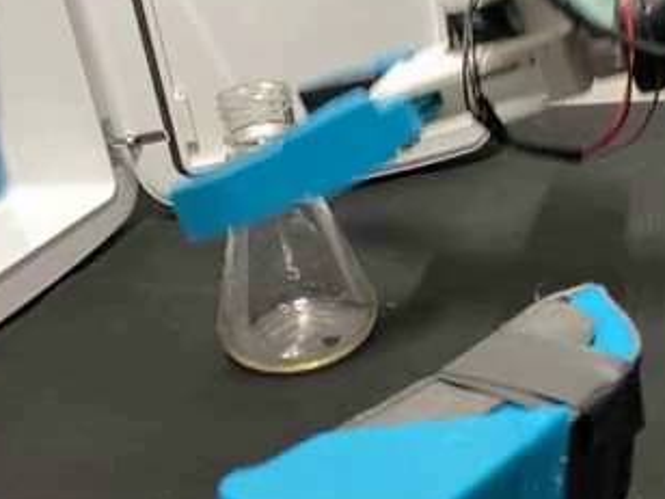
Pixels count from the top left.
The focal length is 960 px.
Q: Which is the closer of the two, the surface at (320, 14) or the surface at (57, 461)?
A: The surface at (57, 461).
Q: How much is the distance from the surface at (163, 266) to the surface at (320, 14), in mm? No need to be exact.
A: Approximately 212 millimeters.
Q: How far is the surface at (363, 48) from where the picture was taken, in mm? No need to be exact.
A: Approximately 702 millimeters.
Q: Now find how far the surface at (363, 48) is from the surface at (31, 277). [mm] No need to be exact.
A: Approximately 274 millimeters.
Q: Estimate how far from the lens the surface at (607, 169) is. [mm] No need to be exact.
A: Approximately 659 millimeters.
Q: Can you tell how far the surface at (163, 266) is from the camera, in mm? No need to be exact.
A: Approximately 632 millimeters.
Q: Give the depth of the surface at (31, 277) relative to the camera. [mm] No need to be exact.
A: Approximately 613 millimeters.
Q: I want to know how far the surface at (180, 255) is from the camera. [mm] No need to be exact.
A: Approximately 646 millimeters.
